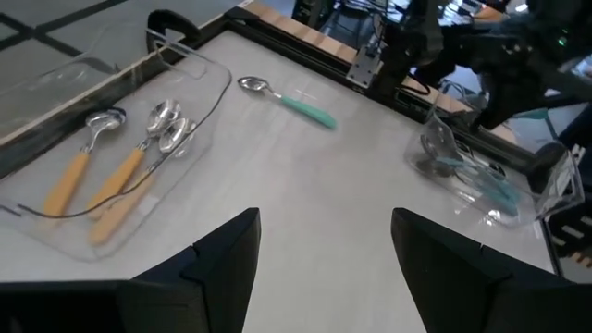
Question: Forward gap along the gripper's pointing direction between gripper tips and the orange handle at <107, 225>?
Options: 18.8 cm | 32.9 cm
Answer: 18.8 cm

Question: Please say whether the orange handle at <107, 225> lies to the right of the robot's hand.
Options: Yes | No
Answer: No

